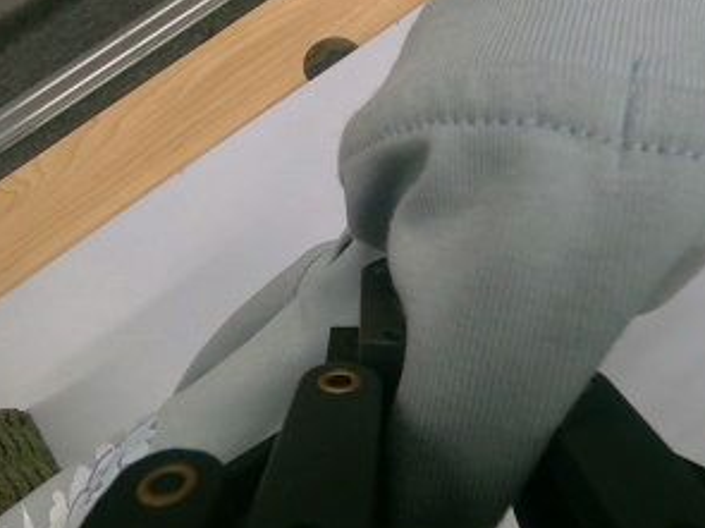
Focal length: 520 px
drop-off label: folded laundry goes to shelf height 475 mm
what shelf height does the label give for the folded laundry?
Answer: the label says 475 mm.
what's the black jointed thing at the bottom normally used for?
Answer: it's a gripper, used for grabbing and holding things.
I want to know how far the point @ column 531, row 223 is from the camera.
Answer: 65 millimeters
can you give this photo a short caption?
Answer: robot gripper with grey fabric
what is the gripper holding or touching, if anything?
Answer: soft grey ribbed fabric
